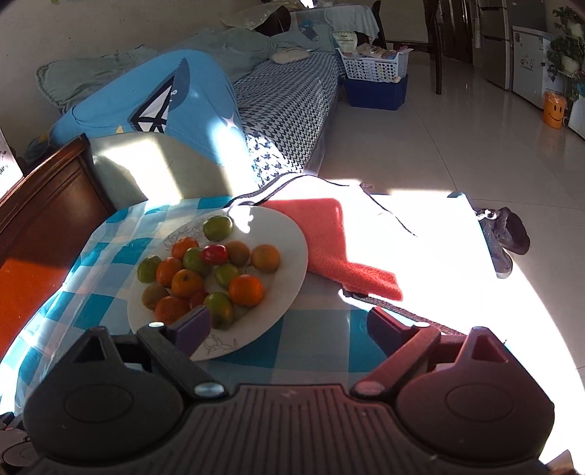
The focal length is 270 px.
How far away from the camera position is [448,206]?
0.941ft

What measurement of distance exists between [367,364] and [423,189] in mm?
825

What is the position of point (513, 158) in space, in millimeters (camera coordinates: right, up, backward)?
(1056, 413, -900)

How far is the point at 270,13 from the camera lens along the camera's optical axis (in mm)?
1327

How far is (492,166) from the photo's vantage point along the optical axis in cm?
87.5

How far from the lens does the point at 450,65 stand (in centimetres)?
244.1

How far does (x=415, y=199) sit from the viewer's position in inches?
12.06

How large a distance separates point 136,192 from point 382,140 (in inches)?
43.06

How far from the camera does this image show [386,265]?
0.22 metres

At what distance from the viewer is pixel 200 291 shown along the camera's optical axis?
0.790ft

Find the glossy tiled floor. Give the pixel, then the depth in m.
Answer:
(457, 146), 1.019 m

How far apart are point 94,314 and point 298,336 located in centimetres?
26.0

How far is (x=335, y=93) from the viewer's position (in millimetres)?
1264

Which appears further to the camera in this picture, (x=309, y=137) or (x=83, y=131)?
(x=309, y=137)

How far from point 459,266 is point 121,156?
51.1cm

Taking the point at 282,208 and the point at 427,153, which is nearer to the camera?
the point at 282,208

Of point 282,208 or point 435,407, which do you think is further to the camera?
point 282,208

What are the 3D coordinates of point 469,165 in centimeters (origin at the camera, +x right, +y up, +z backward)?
(73.8, 32.7, -89.5)
